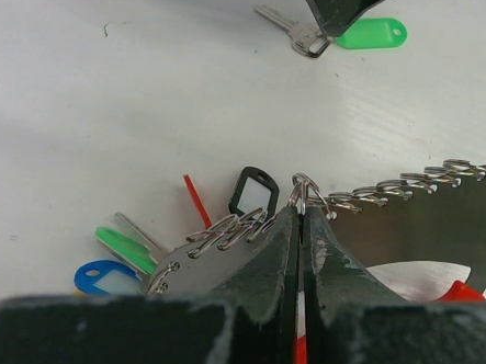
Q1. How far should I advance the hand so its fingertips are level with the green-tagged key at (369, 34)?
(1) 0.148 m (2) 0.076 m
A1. (1)

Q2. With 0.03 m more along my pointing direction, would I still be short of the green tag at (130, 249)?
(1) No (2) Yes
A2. (1)

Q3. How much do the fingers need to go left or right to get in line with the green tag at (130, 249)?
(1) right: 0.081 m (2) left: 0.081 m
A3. (2)

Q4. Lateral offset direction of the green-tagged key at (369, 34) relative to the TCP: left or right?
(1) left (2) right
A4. (2)

